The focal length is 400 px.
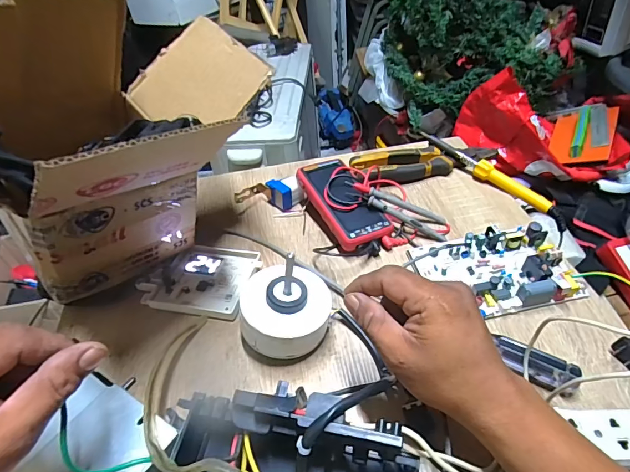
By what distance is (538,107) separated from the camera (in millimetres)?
1076

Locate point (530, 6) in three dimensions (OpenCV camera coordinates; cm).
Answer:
(61.3, -65.3, 109.1)

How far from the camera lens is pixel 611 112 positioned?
3.252 feet

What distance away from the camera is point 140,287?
0.481 meters

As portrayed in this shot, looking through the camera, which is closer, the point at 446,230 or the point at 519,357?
the point at 519,357

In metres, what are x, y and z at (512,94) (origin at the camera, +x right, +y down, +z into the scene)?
(0.454, -0.325, 0.885)

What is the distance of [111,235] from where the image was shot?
0.401 m

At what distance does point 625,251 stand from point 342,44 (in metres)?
1.520

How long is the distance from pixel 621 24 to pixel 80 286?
130.3cm

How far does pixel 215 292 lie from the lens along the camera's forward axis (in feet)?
1.518

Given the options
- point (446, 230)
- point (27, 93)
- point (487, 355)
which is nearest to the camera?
point (487, 355)

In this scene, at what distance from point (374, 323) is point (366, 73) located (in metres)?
1.374

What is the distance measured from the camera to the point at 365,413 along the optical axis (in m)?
0.363

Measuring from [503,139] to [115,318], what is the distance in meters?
0.918

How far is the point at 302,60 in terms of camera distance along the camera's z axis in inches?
55.83

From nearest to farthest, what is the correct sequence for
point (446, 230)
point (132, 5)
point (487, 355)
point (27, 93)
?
1. point (487, 355)
2. point (27, 93)
3. point (446, 230)
4. point (132, 5)

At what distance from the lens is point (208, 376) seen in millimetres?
401

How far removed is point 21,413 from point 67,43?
33.1cm

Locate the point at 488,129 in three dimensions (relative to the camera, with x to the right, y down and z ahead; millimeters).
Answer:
(446, -272, 989)

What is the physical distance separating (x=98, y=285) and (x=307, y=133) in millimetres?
1090

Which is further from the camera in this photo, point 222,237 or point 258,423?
point 222,237

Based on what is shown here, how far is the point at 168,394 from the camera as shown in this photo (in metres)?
0.393

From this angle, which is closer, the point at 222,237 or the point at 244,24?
the point at 222,237
